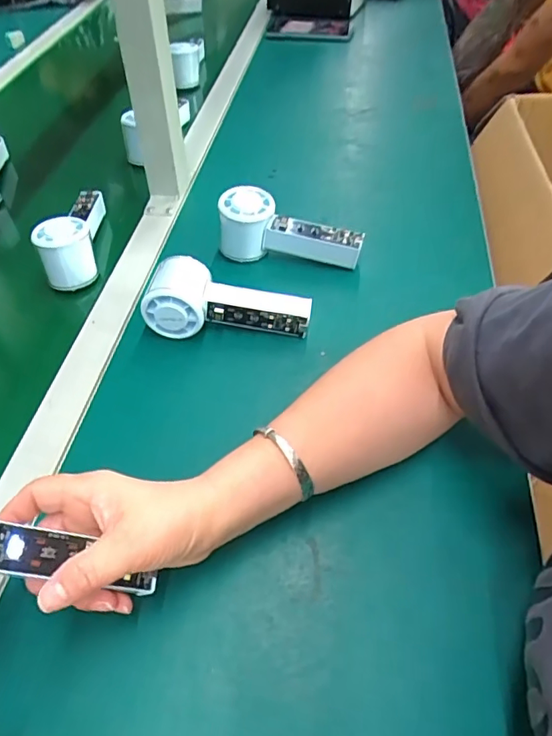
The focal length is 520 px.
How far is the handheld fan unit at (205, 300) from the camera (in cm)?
49.5
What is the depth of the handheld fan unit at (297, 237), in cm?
54.9
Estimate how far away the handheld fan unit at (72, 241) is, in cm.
57.9
